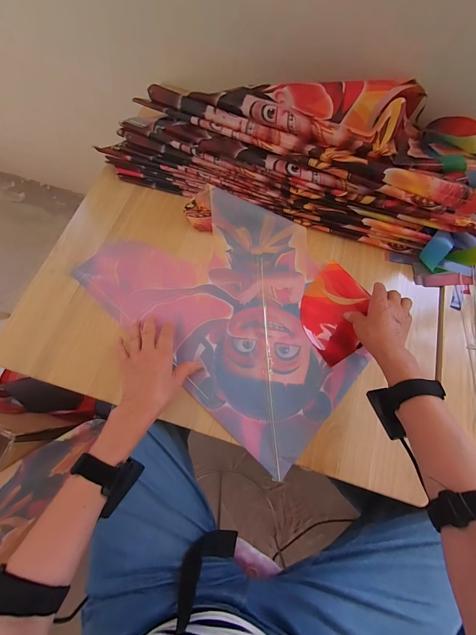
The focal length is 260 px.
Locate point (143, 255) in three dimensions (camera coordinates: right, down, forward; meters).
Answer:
(-0.192, -0.124, 0.517)

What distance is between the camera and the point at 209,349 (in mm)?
464

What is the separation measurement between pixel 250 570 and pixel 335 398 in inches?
12.37

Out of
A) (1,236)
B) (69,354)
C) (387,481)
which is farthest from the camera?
(1,236)

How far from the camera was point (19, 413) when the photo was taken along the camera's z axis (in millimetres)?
612

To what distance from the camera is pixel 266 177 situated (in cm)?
52.4

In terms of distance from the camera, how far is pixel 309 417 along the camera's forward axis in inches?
17.14

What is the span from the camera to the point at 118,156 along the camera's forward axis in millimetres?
557

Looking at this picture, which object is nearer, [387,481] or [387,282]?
[387,481]

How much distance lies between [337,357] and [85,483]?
1.353 feet

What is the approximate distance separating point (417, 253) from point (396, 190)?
13.8cm

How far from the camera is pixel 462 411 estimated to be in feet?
1.44

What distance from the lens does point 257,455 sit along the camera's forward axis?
1.341 ft

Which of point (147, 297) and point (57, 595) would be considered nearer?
point (57, 595)

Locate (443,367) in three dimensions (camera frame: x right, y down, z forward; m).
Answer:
(0.374, 0.091, 0.467)

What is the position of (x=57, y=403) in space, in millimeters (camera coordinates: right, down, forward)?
(-542, 258, 768)

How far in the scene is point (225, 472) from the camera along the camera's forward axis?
84.2cm

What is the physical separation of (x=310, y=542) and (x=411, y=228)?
2.994 feet

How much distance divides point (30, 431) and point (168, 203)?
0.56 meters

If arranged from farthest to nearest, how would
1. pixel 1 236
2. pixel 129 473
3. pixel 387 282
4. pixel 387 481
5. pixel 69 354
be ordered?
pixel 1 236
pixel 387 282
pixel 69 354
pixel 387 481
pixel 129 473

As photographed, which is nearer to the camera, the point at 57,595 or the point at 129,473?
the point at 57,595

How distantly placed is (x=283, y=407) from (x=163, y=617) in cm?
29.3

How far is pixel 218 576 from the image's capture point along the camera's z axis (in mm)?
365
